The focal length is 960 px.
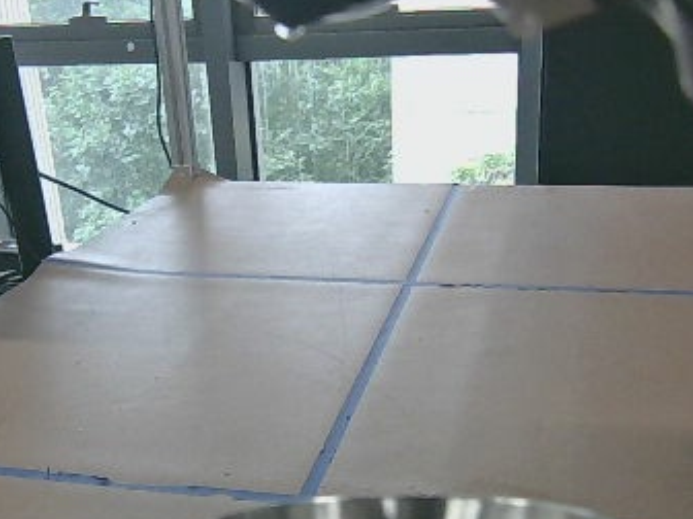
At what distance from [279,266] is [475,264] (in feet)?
0.671

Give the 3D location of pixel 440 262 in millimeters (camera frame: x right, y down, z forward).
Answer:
(98, 4, 1010)

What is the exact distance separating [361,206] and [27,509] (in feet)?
2.387

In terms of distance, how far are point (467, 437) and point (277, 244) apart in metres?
0.493

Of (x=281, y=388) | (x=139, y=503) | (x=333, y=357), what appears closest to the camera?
(x=139, y=503)

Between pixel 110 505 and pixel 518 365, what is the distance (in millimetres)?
341

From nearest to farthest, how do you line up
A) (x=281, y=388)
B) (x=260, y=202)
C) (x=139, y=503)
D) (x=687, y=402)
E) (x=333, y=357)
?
(x=139, y=503) < (x=687, y=402) < (x=281, y=388) < (x=333, y=357) < (x=260, y=202)

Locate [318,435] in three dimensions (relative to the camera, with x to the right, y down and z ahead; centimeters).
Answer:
(-1.9, 12.3, 66.2)

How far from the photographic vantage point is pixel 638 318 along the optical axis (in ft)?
2.780

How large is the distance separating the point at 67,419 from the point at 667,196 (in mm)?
824

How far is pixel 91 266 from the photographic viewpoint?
103.9 centimetres

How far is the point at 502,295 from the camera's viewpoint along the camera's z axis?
911 mm

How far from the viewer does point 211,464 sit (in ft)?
2.063

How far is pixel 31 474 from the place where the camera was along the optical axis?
0.621 meters

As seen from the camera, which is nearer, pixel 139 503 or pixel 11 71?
pixel 139 503

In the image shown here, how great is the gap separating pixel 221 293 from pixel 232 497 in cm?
37.9

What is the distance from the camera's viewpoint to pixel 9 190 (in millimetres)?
1115

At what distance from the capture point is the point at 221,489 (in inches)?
23.50

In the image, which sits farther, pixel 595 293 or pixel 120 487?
pixel 595 293

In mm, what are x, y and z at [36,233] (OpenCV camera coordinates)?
(-369, -30, 1138)

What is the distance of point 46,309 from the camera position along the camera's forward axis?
91.7 cm

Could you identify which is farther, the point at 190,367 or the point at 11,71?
the point at 11,71

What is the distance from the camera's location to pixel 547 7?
0.107 meters
